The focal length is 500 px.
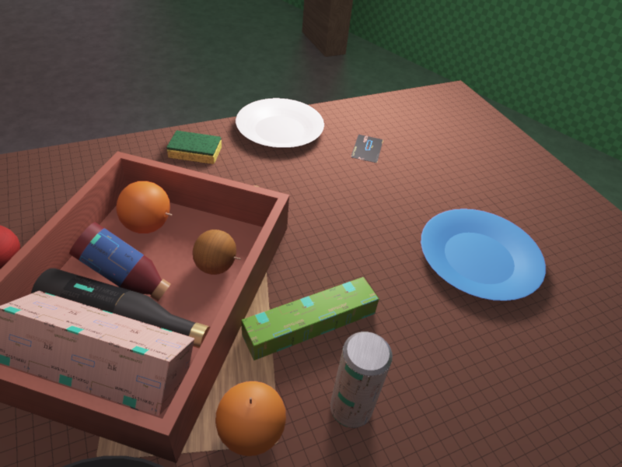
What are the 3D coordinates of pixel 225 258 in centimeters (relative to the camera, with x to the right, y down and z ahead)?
(-12.2, 3.5, 71.2)

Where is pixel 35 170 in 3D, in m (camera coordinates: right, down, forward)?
(-0.493, -0.112, 0.886)

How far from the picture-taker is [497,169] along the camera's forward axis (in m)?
1.00

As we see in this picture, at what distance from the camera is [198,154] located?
0.93 metres

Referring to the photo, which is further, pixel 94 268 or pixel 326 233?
pixel 326 233

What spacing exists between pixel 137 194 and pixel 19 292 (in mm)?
205

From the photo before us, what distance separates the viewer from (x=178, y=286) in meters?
0.73

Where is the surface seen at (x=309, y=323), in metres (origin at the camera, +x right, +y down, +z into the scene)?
(-0.003, 0.119, 0.659)

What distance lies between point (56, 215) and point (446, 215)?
620 mm

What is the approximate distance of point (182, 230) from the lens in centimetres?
80.7

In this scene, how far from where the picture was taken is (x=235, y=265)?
76.5 centimetres

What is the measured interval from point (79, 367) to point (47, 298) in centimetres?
11.3

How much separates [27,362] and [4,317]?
58 mm

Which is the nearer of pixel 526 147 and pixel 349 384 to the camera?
pixel 349 384

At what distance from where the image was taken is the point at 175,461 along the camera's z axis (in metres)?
0.55

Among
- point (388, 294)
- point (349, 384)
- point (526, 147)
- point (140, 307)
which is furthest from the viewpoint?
point (526, 147)

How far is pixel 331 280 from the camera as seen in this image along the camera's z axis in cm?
76.2

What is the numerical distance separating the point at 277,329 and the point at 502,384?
308 millimetres

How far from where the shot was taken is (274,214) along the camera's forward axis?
0.75m

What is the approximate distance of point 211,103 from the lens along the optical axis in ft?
9.00

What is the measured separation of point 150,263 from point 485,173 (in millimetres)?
667

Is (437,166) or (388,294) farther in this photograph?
(437,166)

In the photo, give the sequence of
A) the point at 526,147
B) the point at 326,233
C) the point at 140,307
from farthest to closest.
the point at 526,147
the point at 326,233
the point at 140,307
